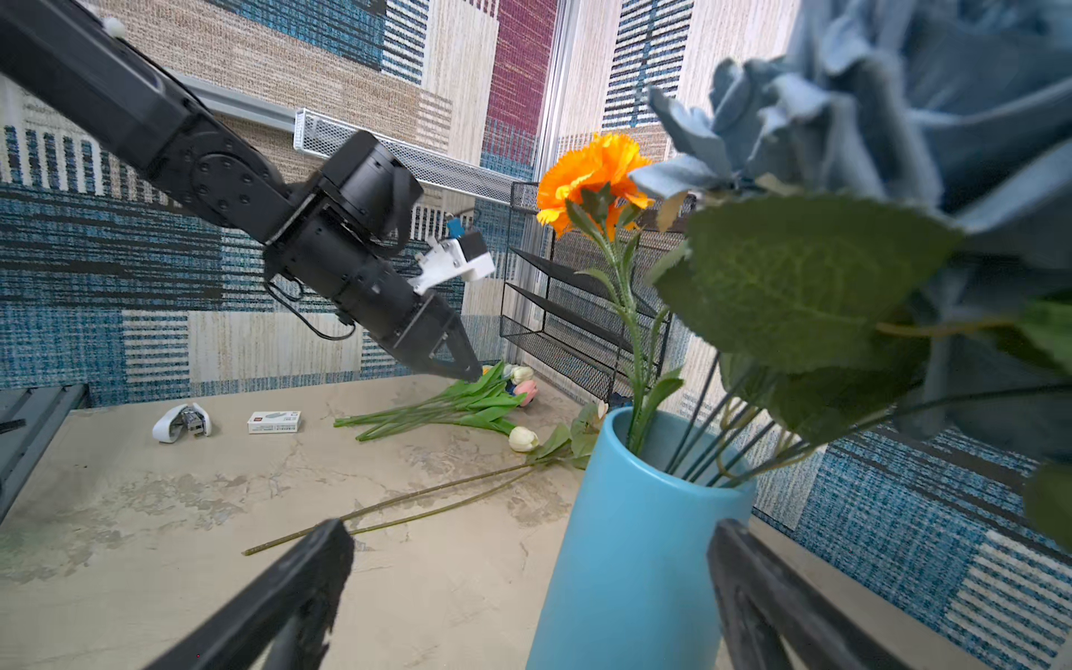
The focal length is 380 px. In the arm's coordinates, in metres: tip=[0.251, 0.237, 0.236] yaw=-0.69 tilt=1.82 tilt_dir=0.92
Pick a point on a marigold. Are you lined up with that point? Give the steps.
Marigold: pixel (597, 166)
Going straight down, the gripper lands: below the picture
Offset right in the picture ≈ 0.024 m
Offset up in the picture ≈ 0.164 m
Picture right, in the arm's axes = (cos(yaw), sin(yaw)) = (cos(-0.69), sin(-0.69)) = (0.771, -0.637)
Picture up, in the arm's axes = (-sin(yaw), cos(yaw)) = (0.637, 0.771)
Move = offset right × picture right + offset up × picture up = 0.024 × (0.771, -0.637) + 0.164 × (0.637, 0.771) = (0.123, 0.111) m
Target = tip + move = (0.251, 0.237) + (0.123, 0.111) = (0.374, 0.348) m
Distance to move = √(0.123² + 0.111²) = 0.166 m
Lined up (within 0.02 m)? 0.166 ≥ 0.02, so no
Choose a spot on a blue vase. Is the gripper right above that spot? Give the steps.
Blue vase: pixel (631, 610)
Going straight down, the gripper lands: below the picture
Offset right in the picture ≈ 0.059 m
Offset up in the picture ≈ 0.055 m
Picture right, in the arm's axes = (cos(yaw), sin(yaw)) = (cos(-0.69), sin(-0.69)) = (0.771, -0.637)
Picture up, in the arm's axes = (-sin(yaw), cos(yaw)) = (0.637, 0.771)
Move = offset right × picture right + offset up × picture up = 0.059 × (0.771, -0.637) + 0.055 × (0.637, 0.771) = (0.081, 0.005) m
Target = tip + move = (0.251, 0.237) + (0.081, 0.005) = (0.332, 0.242) m
Distance to move = √(0.081² + 0.005²) = 0.081 m
Lined up (within 0.02 m)? 0.081 ≥ 0.02, so no
